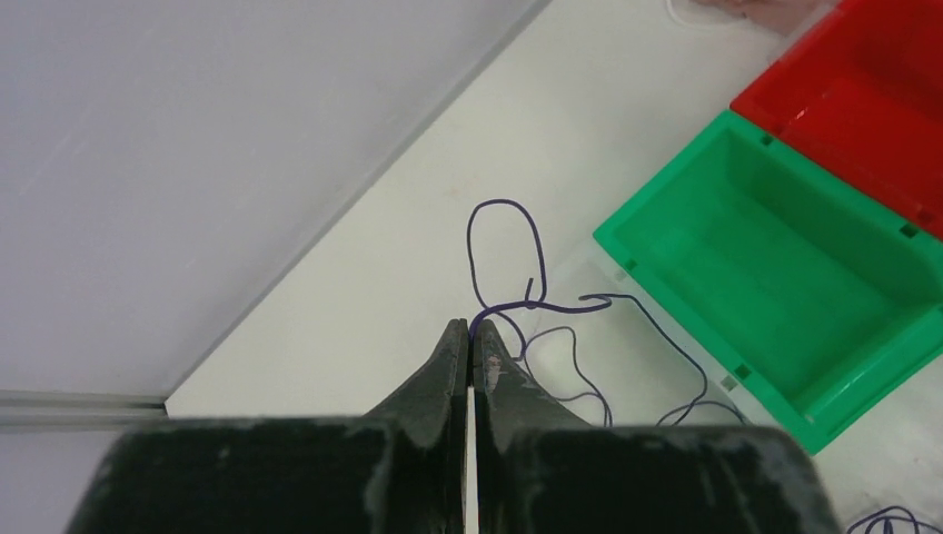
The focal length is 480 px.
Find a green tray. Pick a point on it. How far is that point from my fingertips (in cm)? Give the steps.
Where the fingertips would meet: pixel (472, 328), depth ≈ 14.9 cm
Green tray: pixel (781, 264), depth ≈ 33.9 cm
Ahead = object depth − fingertip depth = 33.9 − 14.9 = 19.0 cm
Right of the fingertips ≈ 21.7 cm
Down from the fingertips ≈ -2.2 cm
Distance = √(ahead² + right² + down²) = √(19.0² + 21.7² + (-2.2)²) = 28.9 cm
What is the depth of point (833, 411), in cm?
27.2
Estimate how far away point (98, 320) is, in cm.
47.8
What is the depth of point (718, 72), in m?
0.400
